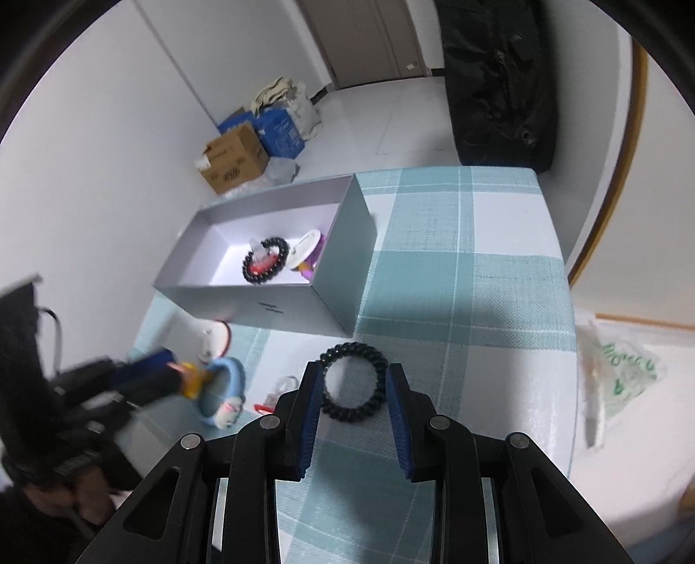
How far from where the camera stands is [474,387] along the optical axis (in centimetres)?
13.6

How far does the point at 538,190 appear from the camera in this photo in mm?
189

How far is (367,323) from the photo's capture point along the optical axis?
0.595 ft

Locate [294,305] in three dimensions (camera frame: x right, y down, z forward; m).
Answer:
(-0.034, 0.002, 0.152)

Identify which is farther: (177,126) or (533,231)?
(177,126)

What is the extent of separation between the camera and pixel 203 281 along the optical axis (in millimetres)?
256

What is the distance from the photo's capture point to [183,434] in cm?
17.7

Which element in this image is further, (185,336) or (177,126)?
(177,126)

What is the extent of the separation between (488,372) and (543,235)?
0.391 ft

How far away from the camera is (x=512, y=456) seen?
58mm

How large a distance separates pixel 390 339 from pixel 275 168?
114.7 centimetres

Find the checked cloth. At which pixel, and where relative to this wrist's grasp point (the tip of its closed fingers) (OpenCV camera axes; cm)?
(455, 269), offset (7.1, -5.9, 5.0)

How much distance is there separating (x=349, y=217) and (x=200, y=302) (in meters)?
0.14

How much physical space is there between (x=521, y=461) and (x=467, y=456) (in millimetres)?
17

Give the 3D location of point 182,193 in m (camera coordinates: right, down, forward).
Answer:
(-0.767, -0.484, 0.950)

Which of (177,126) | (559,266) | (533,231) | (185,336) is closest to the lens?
(559,266)

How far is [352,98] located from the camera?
161.0cm

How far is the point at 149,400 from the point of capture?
119 mm

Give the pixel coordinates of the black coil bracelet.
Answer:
(353, 388)
